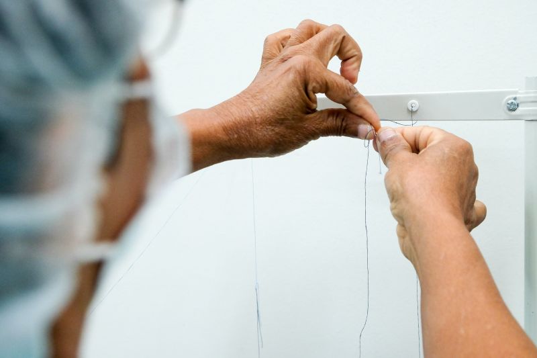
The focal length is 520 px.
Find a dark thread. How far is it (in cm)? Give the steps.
Pixel: (257, 284)
Edge pixels: (252, 159), (258, 356)
Size in the image = √((258 - 252)² + (356 - 159)²) = 197 px
Actual size ≈ 19.7 cm
Depth = focal length × actual size / size in the image = 520 × 19.7 / 197 = 52.0 cm
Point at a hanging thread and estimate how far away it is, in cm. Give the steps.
Pixel: (366, 235)
Edge pixels: (360, 356), (382, 120)
Size in the image = √((382 - 360)² + (356 - 120)²) = 237 px
Actual size ≈ 20.3 cm
Depth = focal length × actual size / size in the image = 520 × 20.3 / 237 = 44.5 cm
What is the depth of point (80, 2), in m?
0.201
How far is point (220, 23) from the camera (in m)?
0.473
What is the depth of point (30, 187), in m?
0.206
